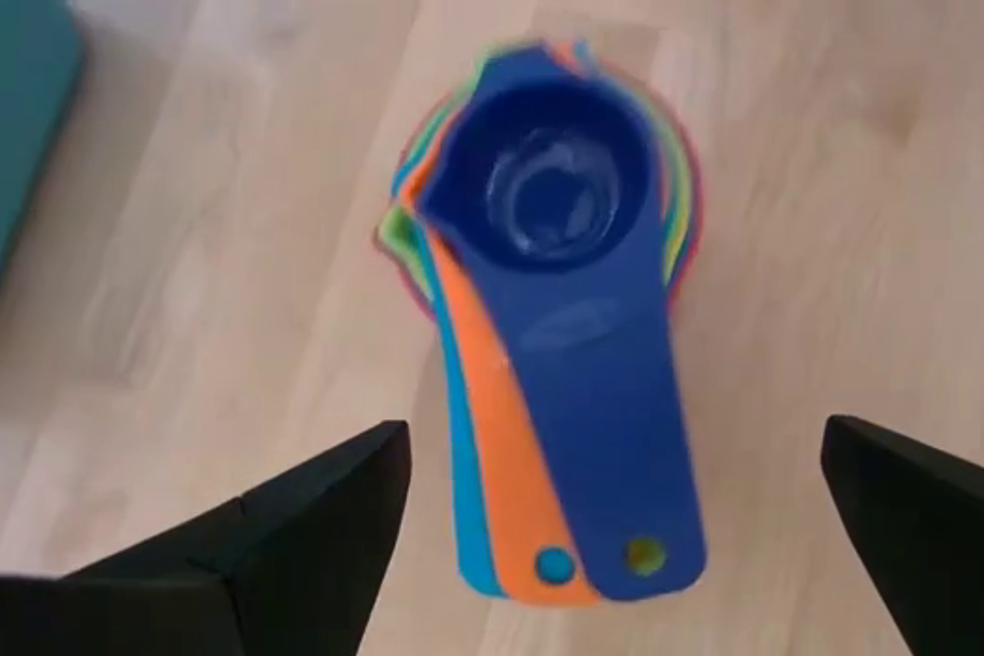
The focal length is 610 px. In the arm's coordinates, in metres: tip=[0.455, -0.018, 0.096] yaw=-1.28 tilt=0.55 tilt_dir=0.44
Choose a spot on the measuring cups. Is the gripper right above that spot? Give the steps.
Measuring cups: pixel (561, 282)
Where the gripper would land: (622, 451)
Gap right in the image ≈ -0.013 m
Gap up in the image ≈ 0.038 m
Image right, in the arm's axes = (cos(yaw), sin(yaw)) = (cos(-1.28), sin(-1.28)) = (0.287, -0.958)
Image up, in the arm's axes = (-sin(yaw), cos(yaw)) = (0.958, 0.287)
Move = gap right × image right + gap up × image up = -0.013 × (0.287, -0.958) + 0.038 × (0.958, 0.287) = (0.033, 0.023) m
Goal = tip + move = (0.455, -0.018) + (0.033, 0.023) = (0.488, 0.005) m
Length of the move = √(0.033² + 0.023²) = 0.040 m
Lined up (within 0.02 m)? 0.040 ≥ 0.02, so no
